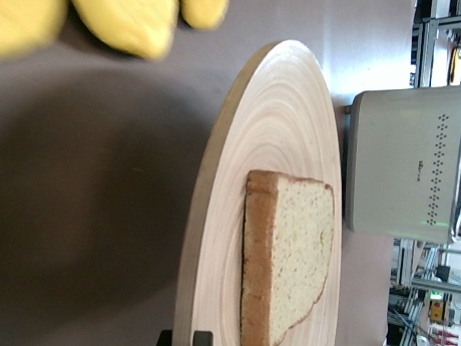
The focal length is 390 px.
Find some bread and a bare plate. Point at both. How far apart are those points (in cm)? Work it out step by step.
Bread: at (288, 210), depth ≈ 23.2 cm
Bare plate: at (277, 122), depth ≈ 23.6 cm
Gap across the image ≈ 5.3 cm
Depth gap = 23.6 − 23.2 = 0.4 cm
Total distance = √(gap across the image² + depth gap²) = √(5.3² + 0.4²) = 5.3 cm
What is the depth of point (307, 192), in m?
0.253
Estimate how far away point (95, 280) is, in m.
0.236
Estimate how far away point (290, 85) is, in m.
0.234
